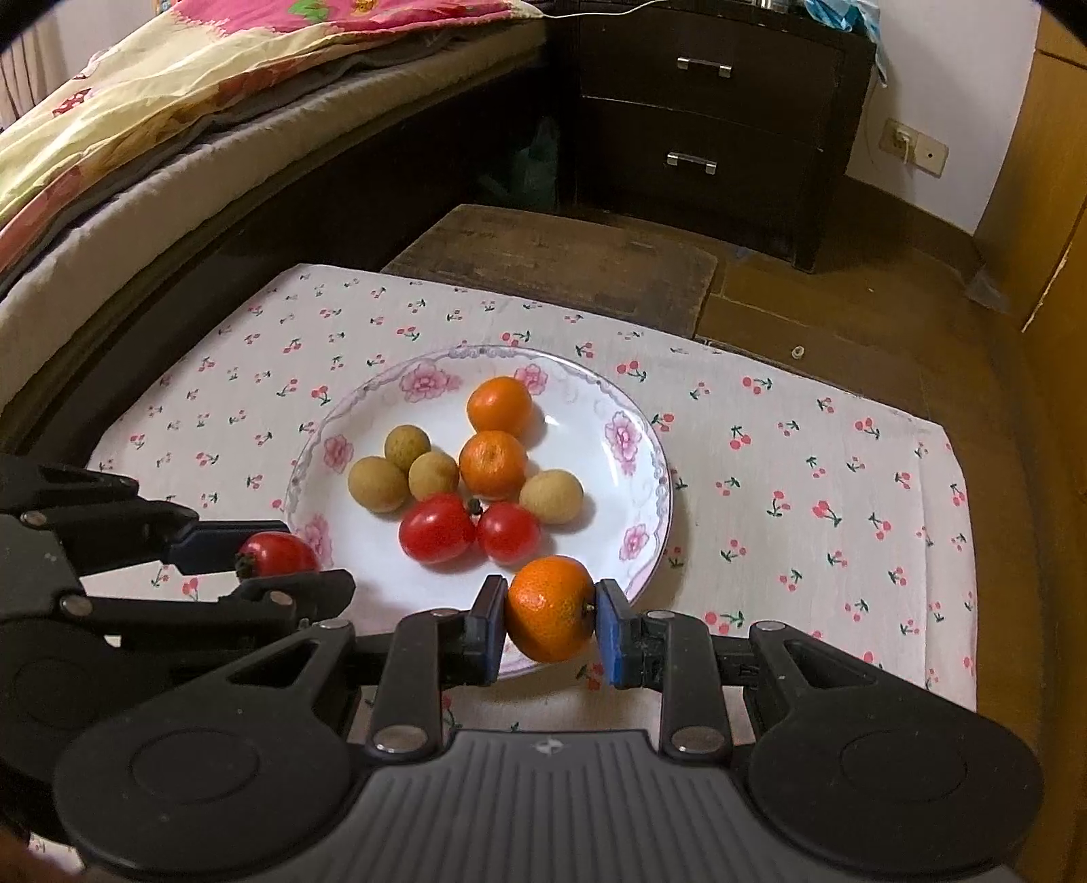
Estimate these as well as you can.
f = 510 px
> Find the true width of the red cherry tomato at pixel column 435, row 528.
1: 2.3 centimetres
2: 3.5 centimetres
2
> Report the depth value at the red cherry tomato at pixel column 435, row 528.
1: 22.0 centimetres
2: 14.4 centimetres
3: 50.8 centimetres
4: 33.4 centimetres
1
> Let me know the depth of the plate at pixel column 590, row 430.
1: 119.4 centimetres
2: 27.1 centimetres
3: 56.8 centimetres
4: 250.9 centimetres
2
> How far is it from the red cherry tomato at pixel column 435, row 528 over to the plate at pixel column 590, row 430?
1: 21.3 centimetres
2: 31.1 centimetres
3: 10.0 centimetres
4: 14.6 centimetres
3
